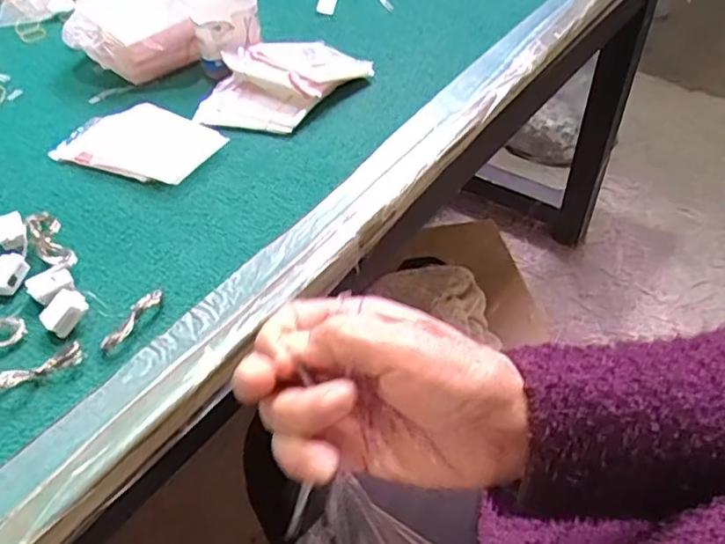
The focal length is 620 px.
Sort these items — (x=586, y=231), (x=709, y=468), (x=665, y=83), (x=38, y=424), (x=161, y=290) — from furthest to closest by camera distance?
(x=665, y=83)
(x=586, y=231)
(x=161, y=290)
(x=38, y=424)
(x=709, y=468)

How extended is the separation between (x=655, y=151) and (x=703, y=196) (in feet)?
0.65

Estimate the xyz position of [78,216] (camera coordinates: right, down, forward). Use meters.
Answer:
(-0.224, -0.043, 0.493)

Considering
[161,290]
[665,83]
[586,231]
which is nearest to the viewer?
[161,290]

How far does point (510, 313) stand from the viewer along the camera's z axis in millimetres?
892

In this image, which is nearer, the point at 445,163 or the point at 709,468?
the point at 709,468

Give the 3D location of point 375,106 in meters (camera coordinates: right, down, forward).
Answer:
(0.012, -0.157, 0.592)

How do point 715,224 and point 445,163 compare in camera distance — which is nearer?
point 445,163

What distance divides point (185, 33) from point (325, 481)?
1.631 ft

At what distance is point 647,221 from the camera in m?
1.34

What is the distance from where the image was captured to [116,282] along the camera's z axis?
0.45 meters

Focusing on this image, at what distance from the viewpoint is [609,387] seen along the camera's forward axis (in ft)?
0.86

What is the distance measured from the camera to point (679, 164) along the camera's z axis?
1476mm

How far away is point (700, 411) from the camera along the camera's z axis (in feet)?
0.88

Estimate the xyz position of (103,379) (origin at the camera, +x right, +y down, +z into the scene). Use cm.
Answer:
(-16.2, 6.7, 38.9)

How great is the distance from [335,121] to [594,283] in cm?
82.1

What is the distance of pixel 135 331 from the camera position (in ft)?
1.34

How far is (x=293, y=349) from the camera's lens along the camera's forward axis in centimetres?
27.0

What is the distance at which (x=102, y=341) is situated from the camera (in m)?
0.40

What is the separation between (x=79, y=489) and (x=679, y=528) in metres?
0.30

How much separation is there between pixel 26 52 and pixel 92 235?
1.094 feet

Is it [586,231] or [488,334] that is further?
[586,231]

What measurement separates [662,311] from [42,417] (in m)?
1.08
